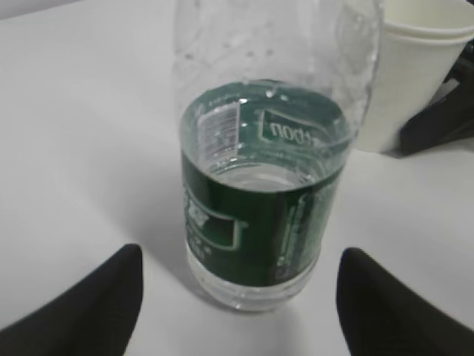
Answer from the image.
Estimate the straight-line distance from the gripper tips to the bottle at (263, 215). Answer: 0.8 inches
